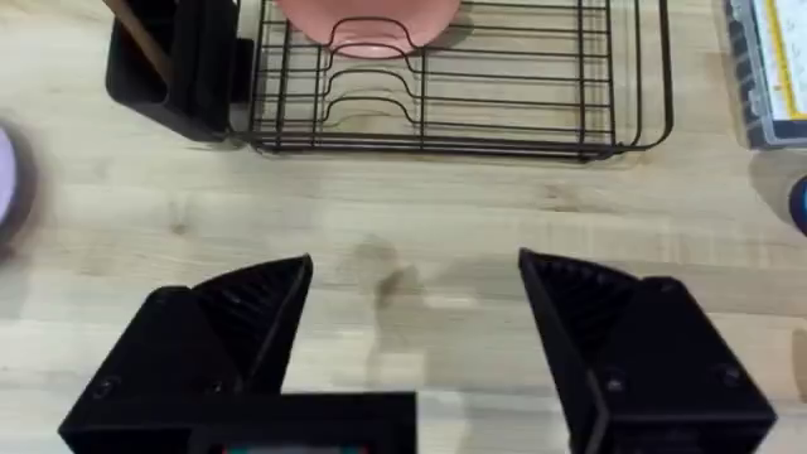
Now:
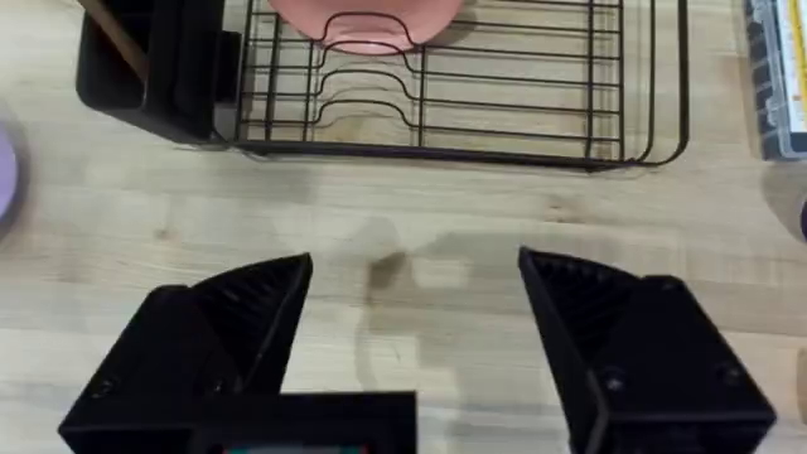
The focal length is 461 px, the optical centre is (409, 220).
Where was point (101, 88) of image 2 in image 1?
[128, 84]
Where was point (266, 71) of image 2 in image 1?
[277, 75]
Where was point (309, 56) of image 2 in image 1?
[317, 60]
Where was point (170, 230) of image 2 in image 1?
[187, 224]
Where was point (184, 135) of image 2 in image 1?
[201, 131]
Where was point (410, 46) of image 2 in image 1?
[411, 48]
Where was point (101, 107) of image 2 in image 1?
[127, 102]
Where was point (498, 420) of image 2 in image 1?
[503, 402]
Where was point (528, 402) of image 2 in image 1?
[532, 384]
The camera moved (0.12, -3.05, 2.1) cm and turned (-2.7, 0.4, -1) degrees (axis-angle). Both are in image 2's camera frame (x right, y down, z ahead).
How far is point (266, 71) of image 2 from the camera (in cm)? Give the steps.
Same point in image 1: (277, 75)
Lens distortion: small
Without the rotation = (277, 75) rotated by (2.7, -0.4, 1) degrees = (274, 48)
Shift in y = 48 - 71 = -23 px
Pixels from centre = 48 - 220 = -172 px
Depth = (focal length × move down - pixels from centre × move ahead) / shift = (461 × (-3.05) - (-172) × 2.1) / (-23) = (-1406.05 - (-361.2)) / (-23) = -1044.85 / (-23) = 45.4 cm
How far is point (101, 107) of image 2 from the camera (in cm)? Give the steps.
Same point in image 1: (127, 102)
Lens distortion: small
Without the rotation = (127, 102) rotated by (2.7, -0.4, 1) degrees = (121, 73)
Shift in y = 73 - 107 = -34 px
Pixels from centre = 73 - 220 = -147 px
Depth = (focal length × move down - pixels from centre × move ahead) / shift = (461 × (-3.05) - (-147) × 2.1) / (-34) = (-1406.05 - (-308.7)) / (-34) = -1097.35 / (-34) = 32.3 cm
